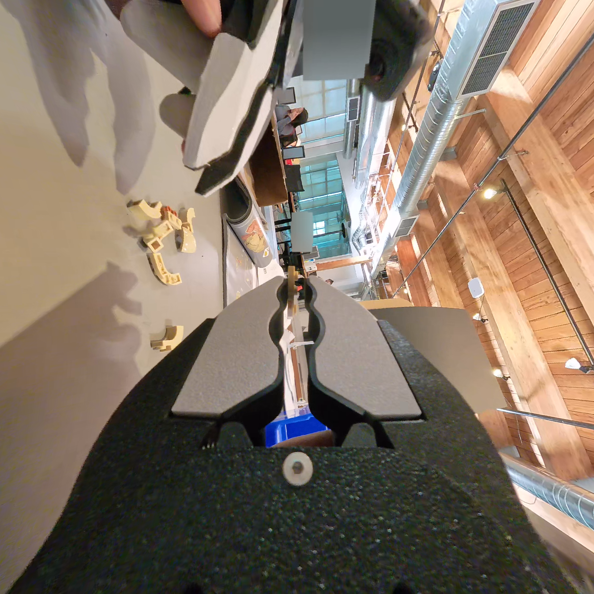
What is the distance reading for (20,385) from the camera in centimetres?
8.6

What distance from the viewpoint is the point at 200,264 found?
239mm

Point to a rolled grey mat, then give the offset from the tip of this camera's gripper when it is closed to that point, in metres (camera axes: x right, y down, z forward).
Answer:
(250, 231), offset (-0.063, -0.079, 0.194)

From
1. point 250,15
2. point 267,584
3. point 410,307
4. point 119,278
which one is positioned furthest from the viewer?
point 410,307

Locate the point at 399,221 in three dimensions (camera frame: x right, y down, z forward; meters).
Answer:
(1.821, -1.353, 4.438)

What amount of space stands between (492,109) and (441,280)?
8.712ft

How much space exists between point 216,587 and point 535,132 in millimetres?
3726

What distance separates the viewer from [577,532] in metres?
2.26

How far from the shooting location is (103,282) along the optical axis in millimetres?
126

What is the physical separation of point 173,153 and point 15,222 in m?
0.17

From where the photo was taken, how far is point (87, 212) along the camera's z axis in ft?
0.41

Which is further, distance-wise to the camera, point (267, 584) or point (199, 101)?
point (199, 101)

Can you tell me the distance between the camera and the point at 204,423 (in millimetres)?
61

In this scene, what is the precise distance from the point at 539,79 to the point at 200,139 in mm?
3908

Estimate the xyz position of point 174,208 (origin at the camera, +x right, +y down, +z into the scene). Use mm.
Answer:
(-102, -74, 208)

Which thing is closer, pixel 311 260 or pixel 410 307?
pixel 410 307

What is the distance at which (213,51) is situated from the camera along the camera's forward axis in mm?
106

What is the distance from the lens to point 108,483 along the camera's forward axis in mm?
50
